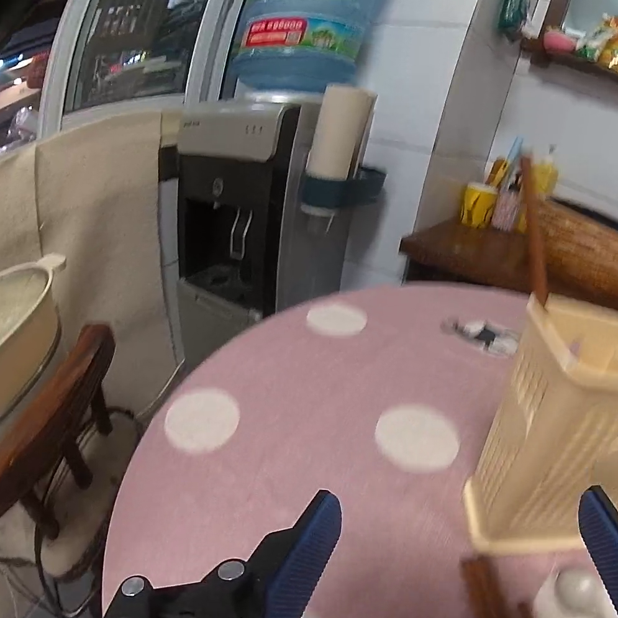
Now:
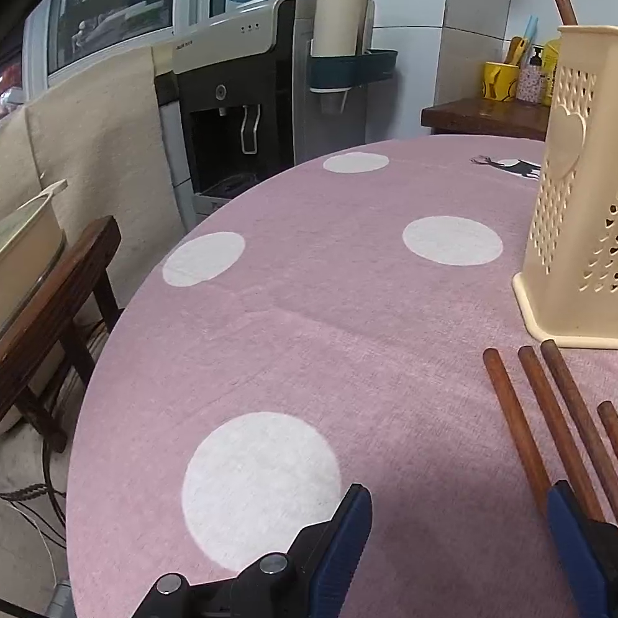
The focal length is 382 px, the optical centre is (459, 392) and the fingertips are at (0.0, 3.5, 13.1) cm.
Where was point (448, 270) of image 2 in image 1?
[411, 478]
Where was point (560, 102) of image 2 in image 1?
[515, 385]
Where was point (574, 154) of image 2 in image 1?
[519, 435]
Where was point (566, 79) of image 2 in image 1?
[524, 367]
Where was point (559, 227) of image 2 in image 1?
[501, 480]
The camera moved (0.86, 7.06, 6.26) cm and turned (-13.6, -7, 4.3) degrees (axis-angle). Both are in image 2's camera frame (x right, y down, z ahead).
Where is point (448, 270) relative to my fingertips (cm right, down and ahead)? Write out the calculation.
Match in image 1: (411, 478)
Lens distortion: small
Without the rotation = (411, 478) rotated by (13.6, 7, -4.3) degrees = (462, 387)
Disparity in y = 387 - 270 = 117 px
Pixels from centre = 387 - 392 = -5 px
Depth = (focal length * move down - pixels from centre * move ahead) / disparity = (382 * 7.06 - (-5) * 6.26) / 117 = (2696.92 - (-31.3)) / 117 = 2728.22 / 117 = 23.3 cm
Right of the camera ≈ -0.7 cm
Down from the camera ≈ -7.7 cm
From the fingertips = (right, down, depth) - fingertips = (-0.7, -7.7, 23.3) - (0.0, 3.5, 13.1) = (-0.7, -11.2, 10.2) cm
Between the fingers? no
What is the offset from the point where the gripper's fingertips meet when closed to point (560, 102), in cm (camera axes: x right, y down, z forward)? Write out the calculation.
Match in image 1: (515, 385)
Lens distortion: too large to triangulate
Depth ≈ 13.0 cm
Right of the camera ≈ 4.5 cm
Down from the camera ≈ -13.0 cm
From the fingertips = (right, down, depth) - fingertips = (4.5, -13.0, 13.0) - (0.0, 3.5, 13.1) = (4.5, -16.5, -0.1) cm
Between the fingers? no
